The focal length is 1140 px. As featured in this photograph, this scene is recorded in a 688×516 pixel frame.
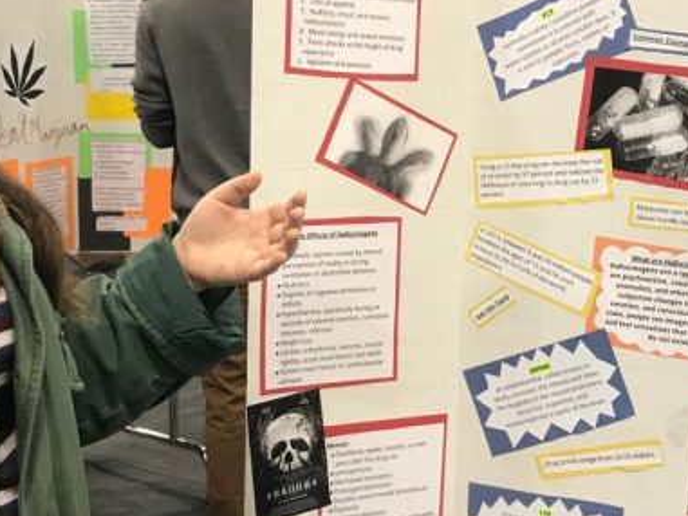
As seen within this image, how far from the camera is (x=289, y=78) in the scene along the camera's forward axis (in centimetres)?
137

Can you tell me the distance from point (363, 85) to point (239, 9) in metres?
1.52

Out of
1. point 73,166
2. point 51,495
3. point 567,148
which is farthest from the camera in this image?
point 73,166

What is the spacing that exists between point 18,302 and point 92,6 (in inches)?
105

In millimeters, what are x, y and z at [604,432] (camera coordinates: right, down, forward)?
(323, 216, 1407)

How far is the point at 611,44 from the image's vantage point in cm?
136

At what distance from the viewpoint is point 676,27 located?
52.0 inches

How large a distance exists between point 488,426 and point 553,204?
0.30 m

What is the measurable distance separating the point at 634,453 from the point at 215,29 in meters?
1.80

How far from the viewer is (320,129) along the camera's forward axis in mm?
1396

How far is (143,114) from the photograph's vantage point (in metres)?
3.05

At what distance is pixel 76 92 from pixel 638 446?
8.76 feet

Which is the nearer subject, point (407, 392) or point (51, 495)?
point (51, 495)

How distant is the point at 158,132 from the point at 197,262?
1779 millimetres

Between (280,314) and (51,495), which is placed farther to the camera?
(280,314)

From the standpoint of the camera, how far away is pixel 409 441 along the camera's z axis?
1488 millimetres

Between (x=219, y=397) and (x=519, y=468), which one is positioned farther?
(x=219, y=397)

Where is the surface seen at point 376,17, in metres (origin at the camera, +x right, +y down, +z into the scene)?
(0.04, -0.30, 1.40)

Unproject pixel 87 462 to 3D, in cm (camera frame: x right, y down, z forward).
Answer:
(-89, 71, 406)

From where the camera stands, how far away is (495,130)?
57.0 inches

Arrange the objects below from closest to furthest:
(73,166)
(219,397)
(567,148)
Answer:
(567,148) → (219,397) → (73,166)

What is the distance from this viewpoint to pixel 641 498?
1391 millimetres

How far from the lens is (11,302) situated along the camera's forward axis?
1176mm
